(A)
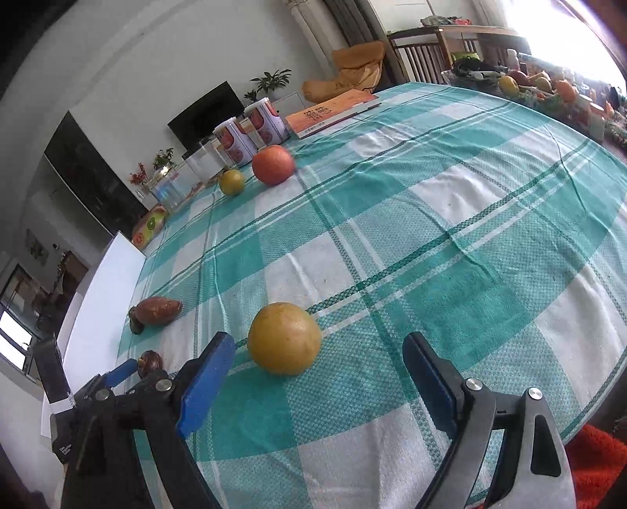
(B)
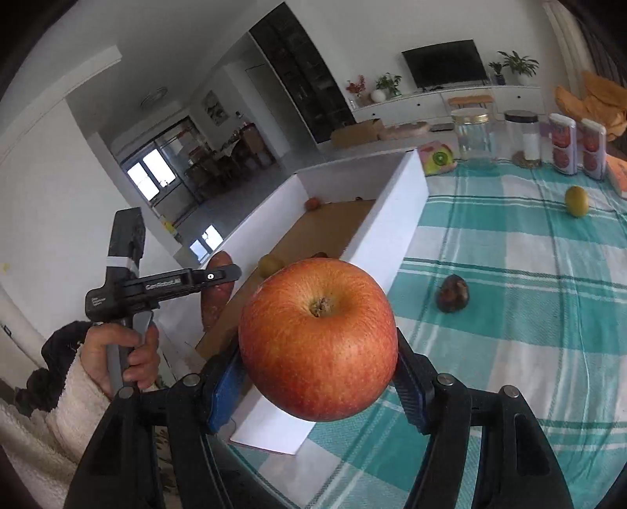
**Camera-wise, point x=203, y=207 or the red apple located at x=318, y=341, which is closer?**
the red apple located at x=318, y=341

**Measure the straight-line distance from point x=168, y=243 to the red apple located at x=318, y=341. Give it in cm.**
340.2 centimetres

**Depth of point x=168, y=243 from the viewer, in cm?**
279.0 centimetres

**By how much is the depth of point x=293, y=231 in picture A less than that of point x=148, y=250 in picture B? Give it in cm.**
137.2 centimetres

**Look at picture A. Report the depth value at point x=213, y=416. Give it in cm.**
15.8 centimetres

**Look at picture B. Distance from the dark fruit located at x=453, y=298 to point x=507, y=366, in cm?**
9.9 centimetres

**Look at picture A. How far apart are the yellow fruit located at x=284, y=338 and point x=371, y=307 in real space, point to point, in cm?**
6.6 centimetres

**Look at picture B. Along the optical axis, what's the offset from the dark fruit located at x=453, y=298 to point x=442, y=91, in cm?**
153.0 centimetres

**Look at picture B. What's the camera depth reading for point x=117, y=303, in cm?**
15.9 centimetres

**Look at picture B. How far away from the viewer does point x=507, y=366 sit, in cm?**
16.7 centimetres

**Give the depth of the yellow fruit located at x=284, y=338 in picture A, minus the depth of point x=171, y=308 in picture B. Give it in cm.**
-24.3 centimetres

